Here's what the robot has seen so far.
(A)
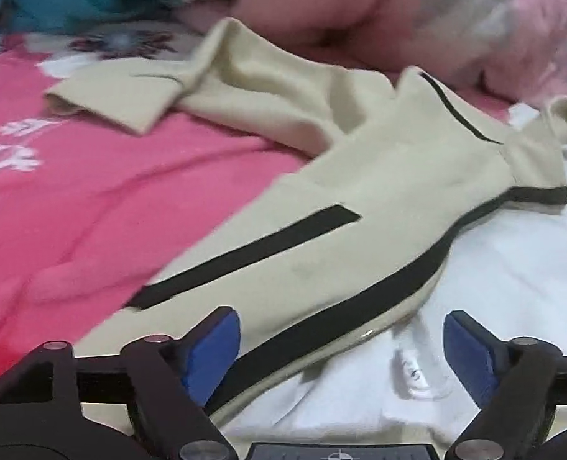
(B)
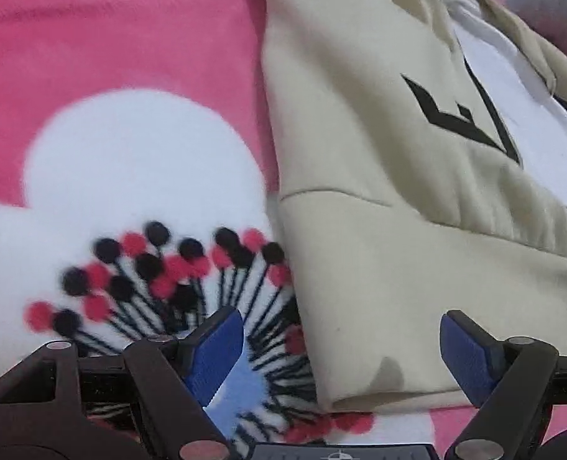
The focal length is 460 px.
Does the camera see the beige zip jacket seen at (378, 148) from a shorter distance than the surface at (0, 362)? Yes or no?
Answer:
no
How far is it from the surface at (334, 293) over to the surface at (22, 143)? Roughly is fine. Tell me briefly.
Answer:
They're about 134 millimetres apart.
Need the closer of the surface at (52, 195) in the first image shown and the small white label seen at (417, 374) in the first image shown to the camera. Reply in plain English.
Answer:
The small white label seen at (417, 374) in the first image shown, by the look of it.
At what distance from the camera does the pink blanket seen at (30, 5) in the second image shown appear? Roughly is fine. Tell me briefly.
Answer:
About 188 millimetres from the camera.
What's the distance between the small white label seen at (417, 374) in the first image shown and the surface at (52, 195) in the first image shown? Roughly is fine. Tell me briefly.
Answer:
227 millimetres
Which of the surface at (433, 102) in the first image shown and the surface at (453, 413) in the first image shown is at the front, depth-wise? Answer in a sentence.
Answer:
The surface at (453, 413) in the first image shown is closer to the camera.
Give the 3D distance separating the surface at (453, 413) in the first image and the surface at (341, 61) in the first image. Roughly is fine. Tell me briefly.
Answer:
I'd say 455 millimetres.
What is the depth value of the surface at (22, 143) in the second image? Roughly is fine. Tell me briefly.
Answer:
Depth: 157 millimetres.
